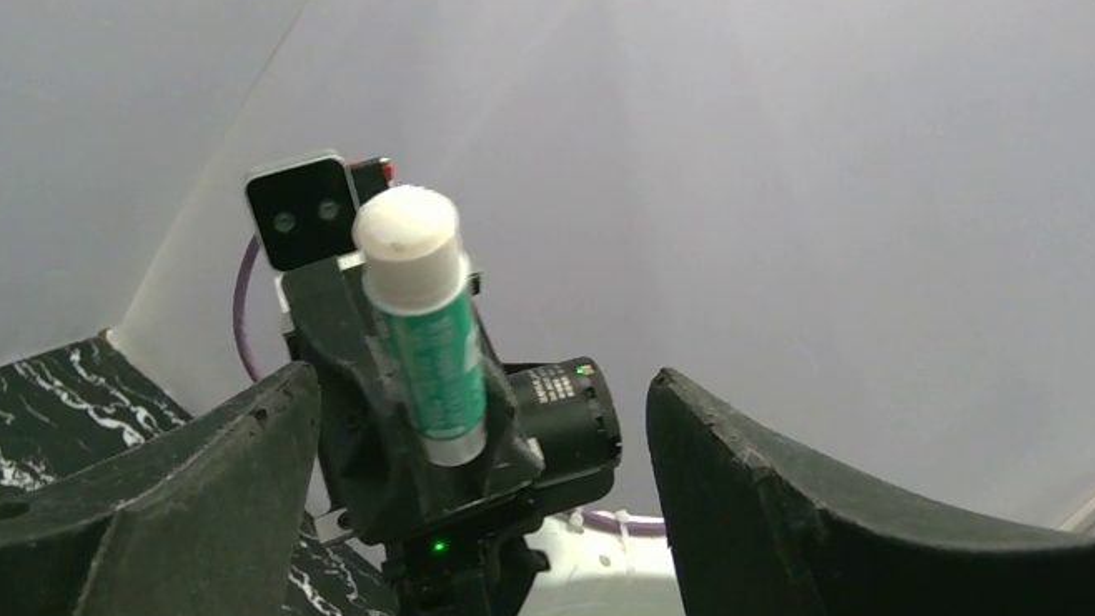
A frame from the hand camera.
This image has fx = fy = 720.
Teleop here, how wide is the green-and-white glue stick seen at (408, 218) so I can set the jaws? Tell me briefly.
1.7 cm

